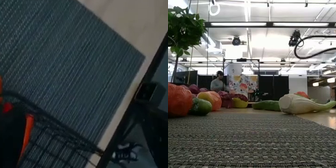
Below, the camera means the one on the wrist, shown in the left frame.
what depth is pixel (x=69, y=165) at
Answer in inches. Just the number.

15.9

Work out how far pixel (x=47, y=127) is from the camera's viewpoint. Answer in inches. Just the number.

15.3

Which one is more distant from the lens: pixel (x=4, y=15) or pixel (x=114, y=134)?

pixel (x=114, y=134)

